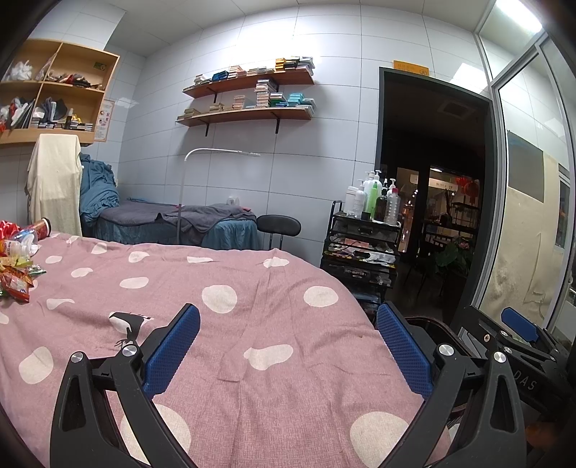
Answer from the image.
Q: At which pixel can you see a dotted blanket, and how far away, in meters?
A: x=251, y=295, 0.43 metres
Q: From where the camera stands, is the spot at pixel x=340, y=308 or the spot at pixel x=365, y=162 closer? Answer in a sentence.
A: Of the spot at pixel x=365, y=162 and the spot at pixel x=340, y=308, the one nearer the lens is the spot at pixel x=340, y=308.
